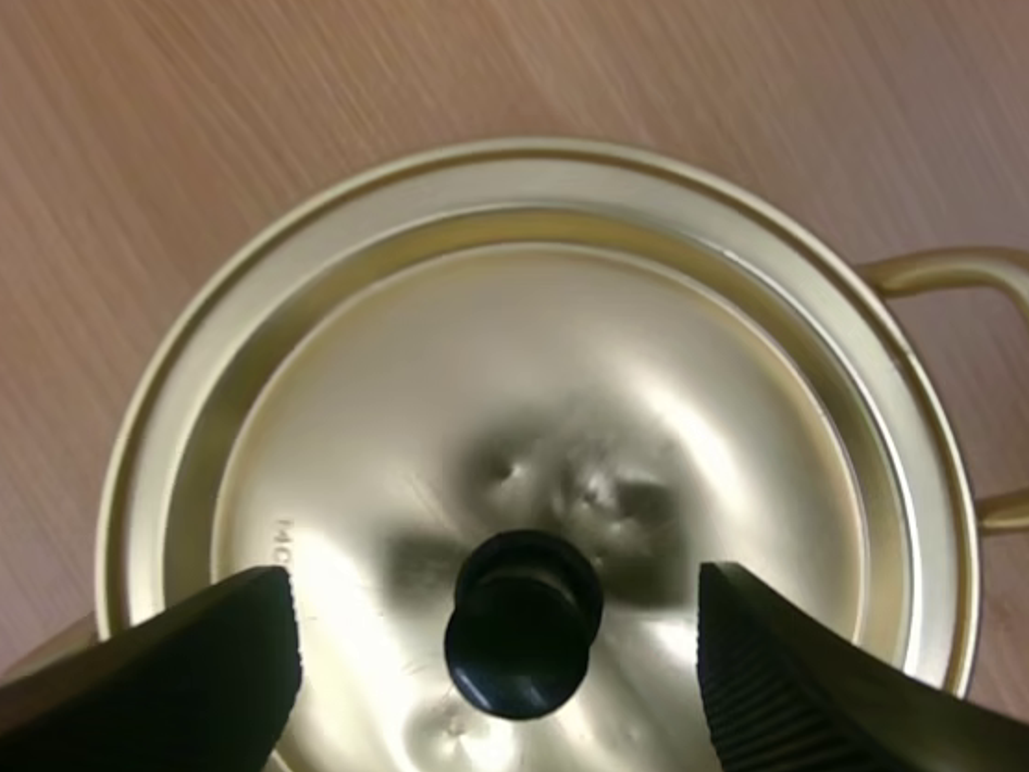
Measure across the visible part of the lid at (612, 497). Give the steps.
Actual size: about 16.9 cm
Opposite edges: (106, 497), (967, 497)
Apparent size = 967 - 106 = 861 px
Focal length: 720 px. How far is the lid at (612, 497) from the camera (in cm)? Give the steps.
Distance from the camera = focal length * actual size / apparent size = 720 * 16.9 / 861 = 14.1 cm
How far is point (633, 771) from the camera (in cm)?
14.6
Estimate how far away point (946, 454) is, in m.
0.134
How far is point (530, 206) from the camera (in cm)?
13.9
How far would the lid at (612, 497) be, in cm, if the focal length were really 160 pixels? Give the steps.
Distance from the camera = focal length * actual size / apparent size = 160 * 16.9 / 861 = 3.1 cm
